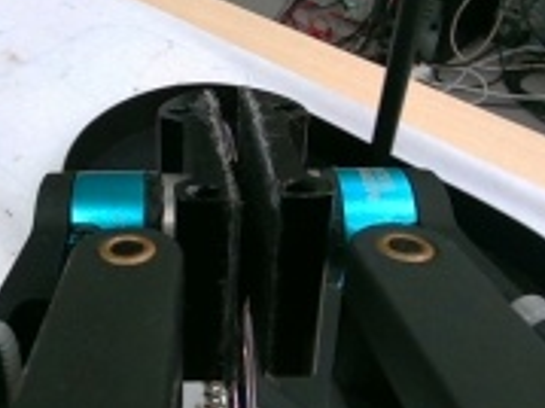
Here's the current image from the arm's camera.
1. Which is nearest the camera out of point [376, 53] and point [388, 351]?
point [388, 351]
2. Tell me which of point [537, 147] and point [491, 108] sits nearer to the lens.
point [537, 147]
3. Compute the depth of point [464, 257] in camera coordinates. I need it in cm. Roughly is fine.
8
4. Is point [226, 211] more in the foreground than point [168, 336]?
no
